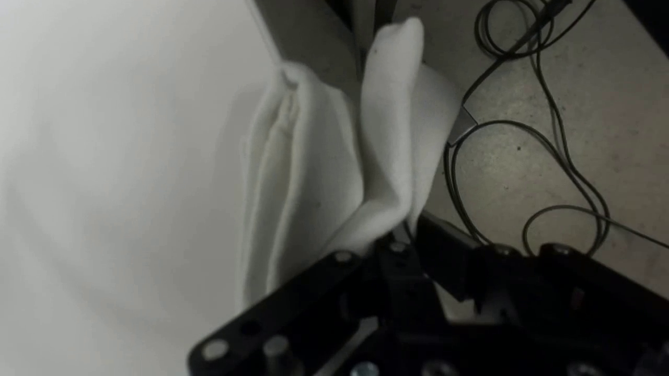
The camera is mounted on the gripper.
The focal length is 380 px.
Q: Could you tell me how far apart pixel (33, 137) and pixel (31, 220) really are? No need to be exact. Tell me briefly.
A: The estimated distance from pixel (31, 220) to pixel (33, 137) is 5 cm.
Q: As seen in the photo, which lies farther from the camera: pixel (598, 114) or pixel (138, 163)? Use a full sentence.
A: In terms of distance to the camera, between pixel (598, 114) and pixel (138, 163) the larger belongs to pixel (598, 114).
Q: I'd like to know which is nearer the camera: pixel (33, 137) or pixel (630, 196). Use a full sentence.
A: From the camera's viewpoint, the closer of pixel (33, 137) and pixel (630, 196) is pixel (33, 137).
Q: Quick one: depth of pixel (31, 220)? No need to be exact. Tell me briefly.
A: The scene depth at pixel (31, 220) is 21 cm.
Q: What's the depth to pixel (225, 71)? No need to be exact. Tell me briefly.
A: The scene depth at pixel (225, 71) is 18 cm.
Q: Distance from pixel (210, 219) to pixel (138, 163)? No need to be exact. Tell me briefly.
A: Pixel (138, 163) and pixel (210, 219) sit about 5 cm from each other.
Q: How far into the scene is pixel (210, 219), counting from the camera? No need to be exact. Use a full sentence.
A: In this image, the depth of pixel (210, 219) is roughly 20 cm.
